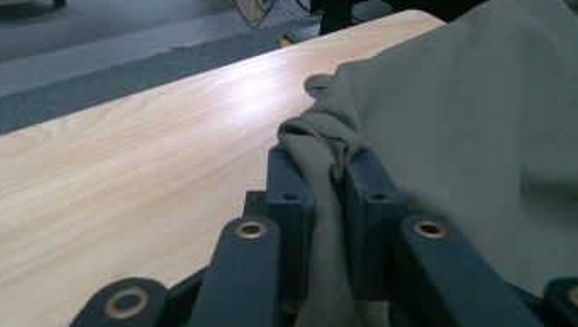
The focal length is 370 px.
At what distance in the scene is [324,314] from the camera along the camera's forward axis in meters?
0.08

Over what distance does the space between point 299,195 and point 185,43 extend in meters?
1.53

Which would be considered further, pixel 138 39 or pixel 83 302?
pixel 138 39

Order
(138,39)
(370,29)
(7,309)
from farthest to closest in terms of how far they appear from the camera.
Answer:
1. (138,39)
2. (370,29)
3. (7,309)

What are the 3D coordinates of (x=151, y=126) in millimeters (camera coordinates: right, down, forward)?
(-121, -33, 321)

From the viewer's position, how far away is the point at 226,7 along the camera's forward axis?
1698 millimetres

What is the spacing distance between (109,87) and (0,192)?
1.10 m

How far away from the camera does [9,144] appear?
0.952 ft

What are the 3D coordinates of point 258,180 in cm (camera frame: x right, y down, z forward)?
(-2.4, 1.3, 29.3)

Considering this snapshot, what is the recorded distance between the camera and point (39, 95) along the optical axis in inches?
46.57

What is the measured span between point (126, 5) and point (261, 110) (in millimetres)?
1601

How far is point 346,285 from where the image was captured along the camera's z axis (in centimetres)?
8.6

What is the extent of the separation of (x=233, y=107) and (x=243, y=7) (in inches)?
57.56

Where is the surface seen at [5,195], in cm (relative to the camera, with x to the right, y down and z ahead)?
(-20.4, 2.3, 25.9)

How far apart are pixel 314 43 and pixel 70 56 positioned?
1.26 meters

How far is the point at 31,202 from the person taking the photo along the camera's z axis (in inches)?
10.17

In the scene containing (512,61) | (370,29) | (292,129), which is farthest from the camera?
(370,29)

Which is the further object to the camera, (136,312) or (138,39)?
(138,39)

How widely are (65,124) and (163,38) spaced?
4.256 feet

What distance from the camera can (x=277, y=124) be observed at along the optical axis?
33.8cm

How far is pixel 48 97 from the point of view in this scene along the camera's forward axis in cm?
117.9

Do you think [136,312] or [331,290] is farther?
[331,290]

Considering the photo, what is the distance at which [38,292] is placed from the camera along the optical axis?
0.22 meters
